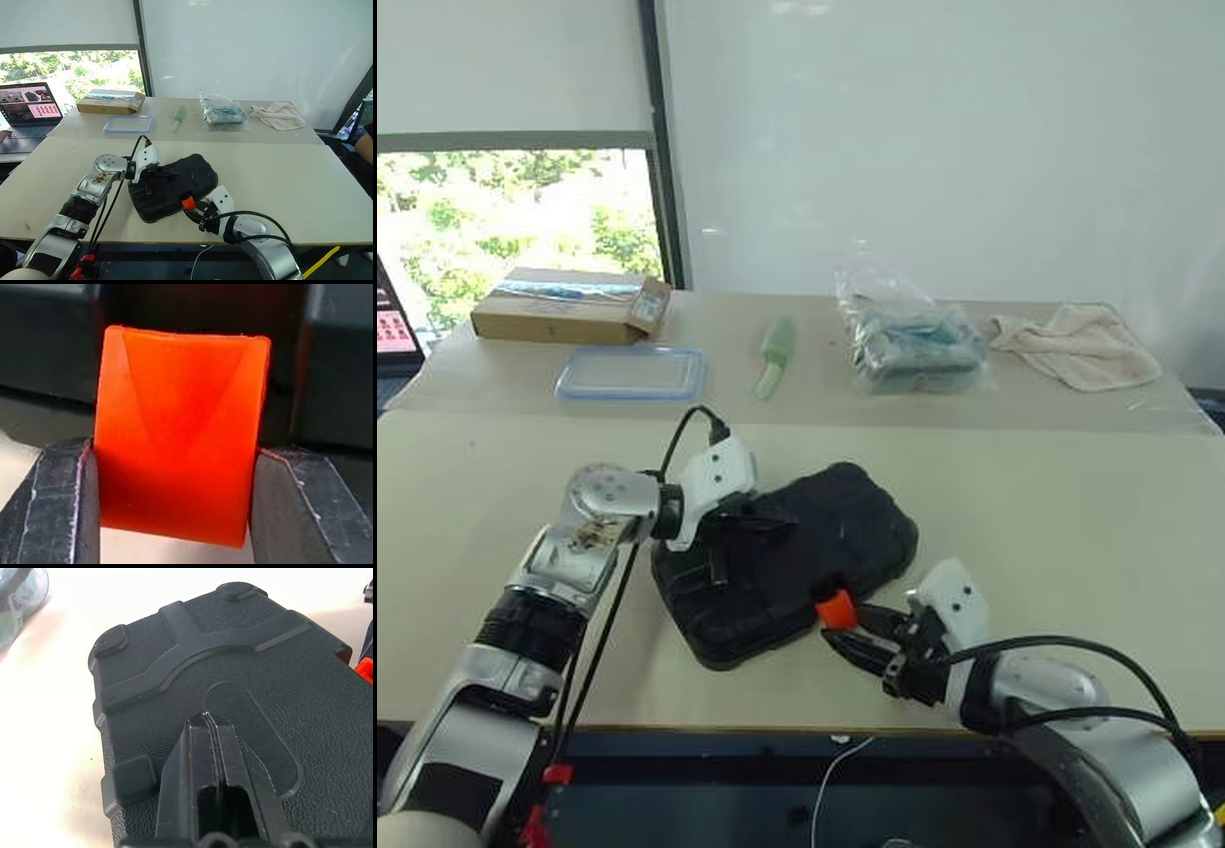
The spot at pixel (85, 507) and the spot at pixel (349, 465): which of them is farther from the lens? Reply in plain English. The spot at pixel (349, 465) is the farther one.
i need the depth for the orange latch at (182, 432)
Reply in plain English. Approximately 10.2 centimeters.
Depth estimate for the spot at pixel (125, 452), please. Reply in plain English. It's about 10.3 centimeters away.
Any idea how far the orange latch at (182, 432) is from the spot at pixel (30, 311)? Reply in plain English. It comes to 3.9 centimeters.
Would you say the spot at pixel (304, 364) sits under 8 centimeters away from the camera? Nope.
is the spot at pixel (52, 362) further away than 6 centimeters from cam Yep.
